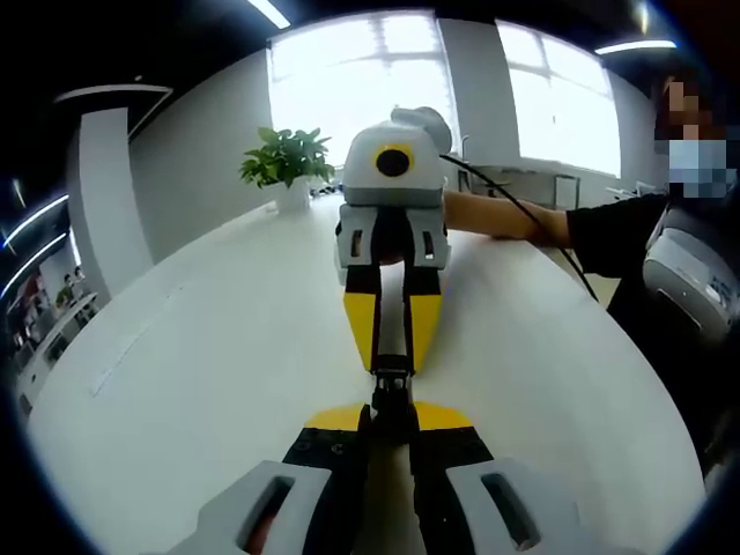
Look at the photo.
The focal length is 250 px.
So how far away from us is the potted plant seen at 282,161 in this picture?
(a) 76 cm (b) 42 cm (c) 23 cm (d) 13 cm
a
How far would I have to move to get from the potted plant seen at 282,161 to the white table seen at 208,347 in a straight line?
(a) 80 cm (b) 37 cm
a
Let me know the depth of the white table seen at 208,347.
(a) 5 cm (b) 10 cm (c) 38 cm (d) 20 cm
d
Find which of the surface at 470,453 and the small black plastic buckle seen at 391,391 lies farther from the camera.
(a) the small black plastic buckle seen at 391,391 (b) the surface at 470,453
a
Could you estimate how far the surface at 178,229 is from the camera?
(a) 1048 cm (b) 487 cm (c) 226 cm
c
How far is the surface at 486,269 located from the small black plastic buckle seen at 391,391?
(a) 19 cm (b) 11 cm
a
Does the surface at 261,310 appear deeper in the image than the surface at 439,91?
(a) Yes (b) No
b
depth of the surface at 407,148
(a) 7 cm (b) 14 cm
b
